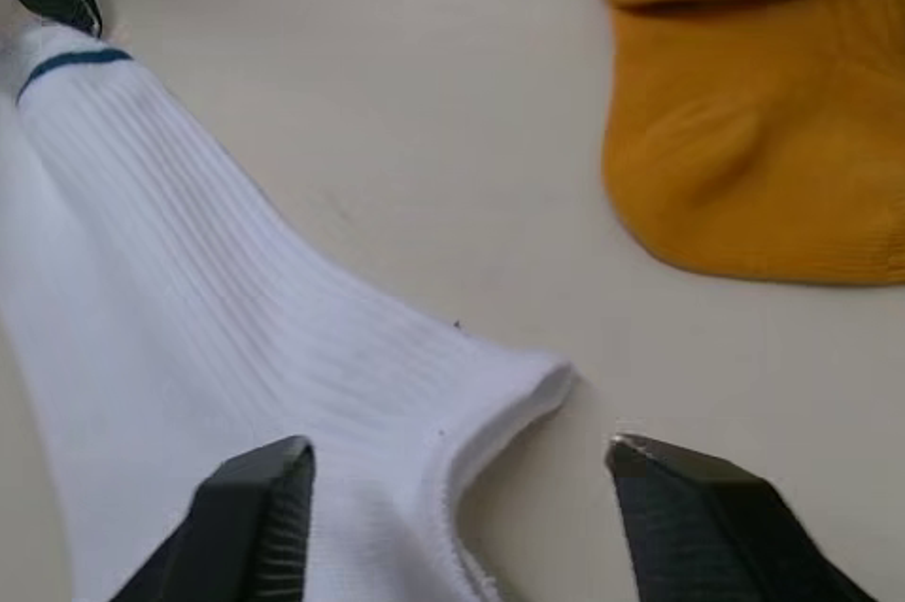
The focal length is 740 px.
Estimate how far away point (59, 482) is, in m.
0.152
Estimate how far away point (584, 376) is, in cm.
13.8
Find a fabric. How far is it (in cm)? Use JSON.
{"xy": [809, 127], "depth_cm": 14.6}
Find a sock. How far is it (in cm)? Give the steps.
Position in the image: (184, 334)
Endpoints: (74, 597), (316, 253)
Apparent size = sqrt((316 - 74)**2 + (597 - 253)**2) = 421 px
Real size ~ 8.6 cm
Distance from the camera = focal length * real size / apparent size = 740 * 8.6 / 421 = 15.1 cm
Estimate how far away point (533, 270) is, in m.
0.152
